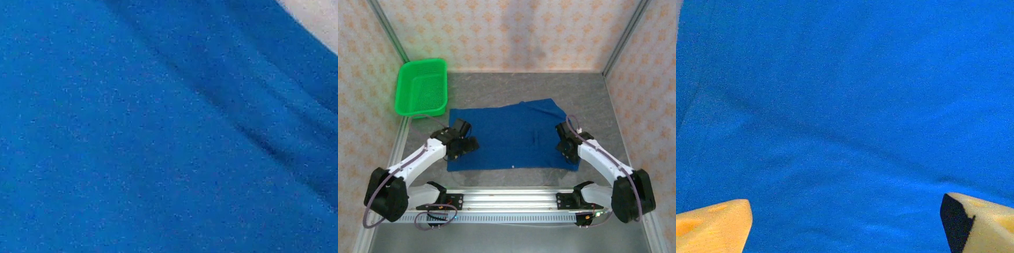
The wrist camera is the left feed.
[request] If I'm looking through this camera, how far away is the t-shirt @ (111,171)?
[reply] 17.9cm
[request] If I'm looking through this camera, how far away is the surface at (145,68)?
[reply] 17.8cm
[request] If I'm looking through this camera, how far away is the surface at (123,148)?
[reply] 17.9cm
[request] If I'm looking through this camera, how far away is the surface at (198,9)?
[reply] 17.2cm
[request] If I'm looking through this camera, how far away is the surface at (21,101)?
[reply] 19.1cm
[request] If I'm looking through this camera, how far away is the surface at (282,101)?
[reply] 16.5cm
